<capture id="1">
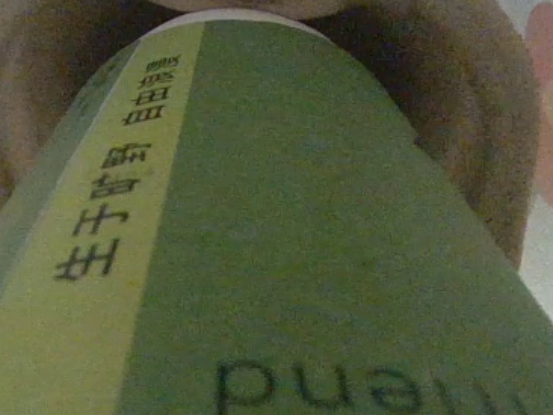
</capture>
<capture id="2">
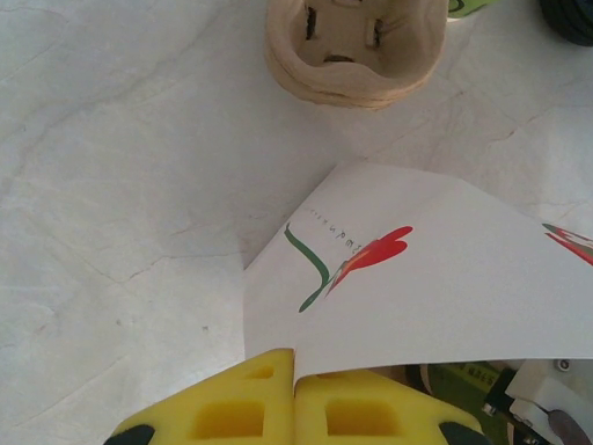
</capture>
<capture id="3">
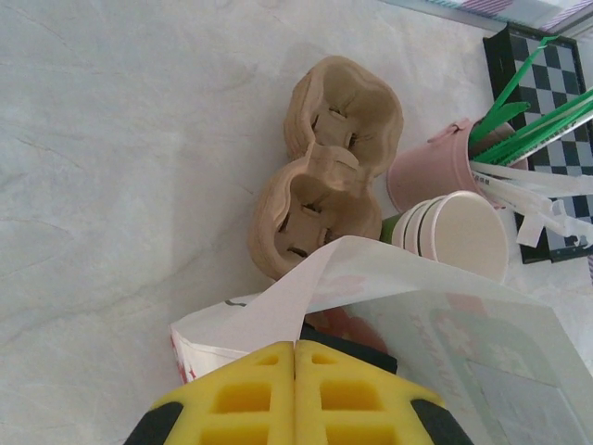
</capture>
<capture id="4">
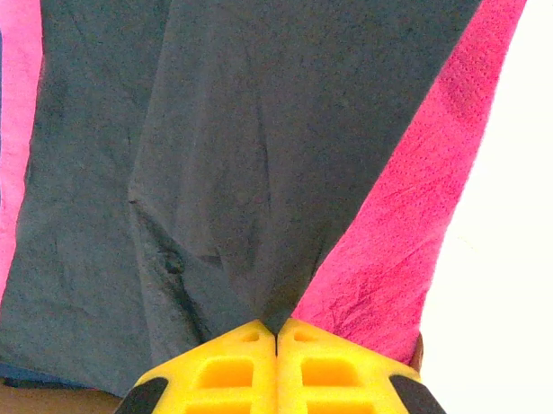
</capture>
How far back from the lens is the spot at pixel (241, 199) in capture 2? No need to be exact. It's 33 cm away.
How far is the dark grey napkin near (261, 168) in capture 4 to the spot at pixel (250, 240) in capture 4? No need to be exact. Roughly 3 cm in a straight line.
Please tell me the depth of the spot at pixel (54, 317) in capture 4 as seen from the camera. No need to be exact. About 17 cm from the camera.
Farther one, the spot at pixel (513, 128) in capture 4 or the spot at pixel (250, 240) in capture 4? The spot at pixel (513, 128) in capture 4, it's more distant.
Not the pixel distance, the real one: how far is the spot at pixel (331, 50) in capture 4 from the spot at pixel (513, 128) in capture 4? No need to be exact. It's about 11 cm.
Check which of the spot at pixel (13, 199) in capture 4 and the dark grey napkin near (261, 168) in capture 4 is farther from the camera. The spot at pixel (13, 199) in capture 4 is the more distant one.
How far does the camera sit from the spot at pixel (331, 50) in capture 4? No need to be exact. About 13 cm from the camera.
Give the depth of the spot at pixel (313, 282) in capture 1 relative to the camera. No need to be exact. Roughly 6 cm.
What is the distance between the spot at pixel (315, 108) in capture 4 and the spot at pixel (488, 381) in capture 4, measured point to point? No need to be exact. Best guess: 17 cm.
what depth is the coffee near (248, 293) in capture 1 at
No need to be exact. Around 6 cm.
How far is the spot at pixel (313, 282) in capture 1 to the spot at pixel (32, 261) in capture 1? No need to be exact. They're about 3 cm apart.
